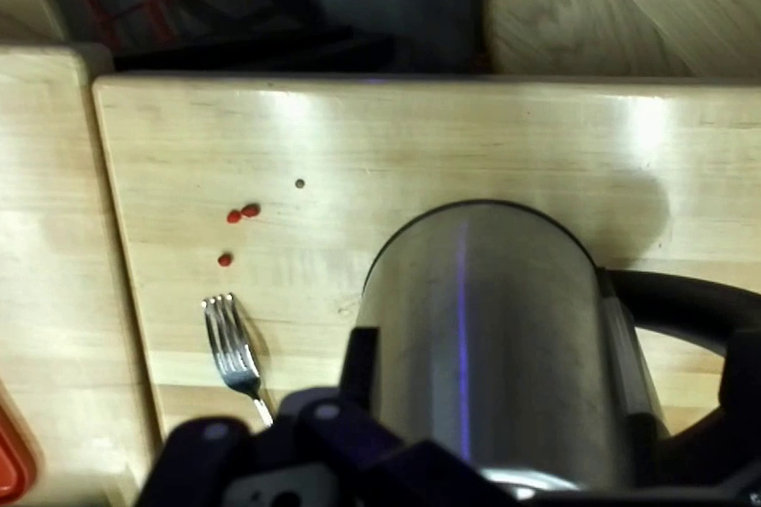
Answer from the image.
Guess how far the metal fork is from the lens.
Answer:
Roughly 415 mm.
